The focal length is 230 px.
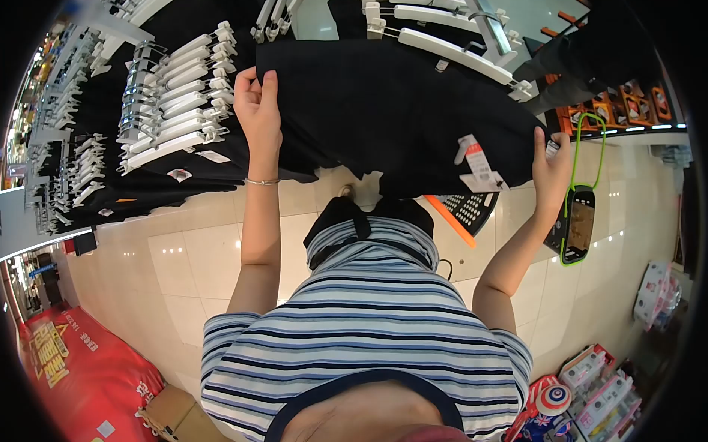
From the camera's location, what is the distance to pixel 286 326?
214 millimetres

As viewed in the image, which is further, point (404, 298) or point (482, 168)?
point (482, 168)

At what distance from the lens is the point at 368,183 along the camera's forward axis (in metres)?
1.455

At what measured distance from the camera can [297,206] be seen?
1508 mm

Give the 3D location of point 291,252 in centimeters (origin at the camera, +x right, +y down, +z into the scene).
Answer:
(-42.9, 22.1, 155.2)

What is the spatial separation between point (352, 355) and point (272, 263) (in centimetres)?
22.5

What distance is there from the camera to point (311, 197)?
1.504m

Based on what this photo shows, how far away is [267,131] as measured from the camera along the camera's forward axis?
23.9 centimetres

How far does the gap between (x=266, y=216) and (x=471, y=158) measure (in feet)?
1.149

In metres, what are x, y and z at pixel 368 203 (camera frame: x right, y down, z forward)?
(0.097, -0.114, 1.494)

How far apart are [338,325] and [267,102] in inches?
10.08

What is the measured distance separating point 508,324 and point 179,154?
2.618 ft

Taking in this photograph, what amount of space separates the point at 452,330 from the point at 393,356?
2.85 inches

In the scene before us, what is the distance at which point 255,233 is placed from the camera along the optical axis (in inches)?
12.67

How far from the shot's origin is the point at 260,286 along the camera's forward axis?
12.32 inches

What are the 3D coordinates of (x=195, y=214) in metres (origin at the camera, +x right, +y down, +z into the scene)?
(-1.283, -0.056, 1.557)

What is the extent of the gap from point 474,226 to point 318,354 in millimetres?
869

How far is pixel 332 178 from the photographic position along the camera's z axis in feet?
4.707

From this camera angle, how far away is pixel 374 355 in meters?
0.190
